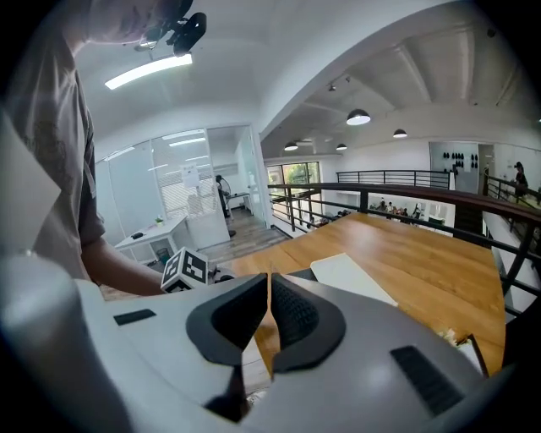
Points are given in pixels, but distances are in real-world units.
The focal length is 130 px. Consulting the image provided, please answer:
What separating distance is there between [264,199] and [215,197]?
3.262 ft

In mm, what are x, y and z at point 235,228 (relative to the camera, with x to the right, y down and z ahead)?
(-860, 371, 3109)

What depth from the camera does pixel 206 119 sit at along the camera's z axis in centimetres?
199.5

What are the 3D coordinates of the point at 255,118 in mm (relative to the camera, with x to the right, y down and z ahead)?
(-297, -1981, 2298)

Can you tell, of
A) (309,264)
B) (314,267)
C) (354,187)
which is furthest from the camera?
(354,187)

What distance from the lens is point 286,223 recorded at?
2612 millimetres

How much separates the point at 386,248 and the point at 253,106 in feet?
10.233

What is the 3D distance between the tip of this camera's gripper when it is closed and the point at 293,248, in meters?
0.542

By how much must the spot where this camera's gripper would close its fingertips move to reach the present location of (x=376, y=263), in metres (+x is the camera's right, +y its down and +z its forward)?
(0.423, 0.140, 0.289)

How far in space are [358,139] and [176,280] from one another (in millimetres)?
7627

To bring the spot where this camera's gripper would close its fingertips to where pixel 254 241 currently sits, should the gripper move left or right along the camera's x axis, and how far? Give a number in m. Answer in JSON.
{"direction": "left", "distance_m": 0.293}

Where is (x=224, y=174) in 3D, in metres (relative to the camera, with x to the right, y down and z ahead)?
(-1.432, -1.235, 3.803)

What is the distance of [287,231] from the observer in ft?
7.601

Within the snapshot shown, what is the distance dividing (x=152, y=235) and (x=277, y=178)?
561.9cm

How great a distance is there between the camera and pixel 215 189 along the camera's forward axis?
7.663 feet

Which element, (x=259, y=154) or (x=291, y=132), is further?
(x=291, y=132)

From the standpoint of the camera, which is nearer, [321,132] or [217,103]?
[217,103]

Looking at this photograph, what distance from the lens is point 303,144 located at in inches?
180.53

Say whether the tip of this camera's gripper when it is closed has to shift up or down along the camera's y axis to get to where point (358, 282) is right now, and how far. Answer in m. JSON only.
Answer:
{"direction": "down", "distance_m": 0.130}

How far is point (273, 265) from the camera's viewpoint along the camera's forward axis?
0.529 meters

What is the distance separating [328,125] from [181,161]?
5.805 meters

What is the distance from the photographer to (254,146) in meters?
2.417

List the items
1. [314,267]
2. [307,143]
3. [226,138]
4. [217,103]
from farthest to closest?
[307,143]
[226,138]
[217,103]
[314,267]

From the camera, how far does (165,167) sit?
1.900m

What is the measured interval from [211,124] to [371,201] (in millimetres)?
7412

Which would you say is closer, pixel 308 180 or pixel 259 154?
pixel 259 154

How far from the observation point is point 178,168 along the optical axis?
2.007 m
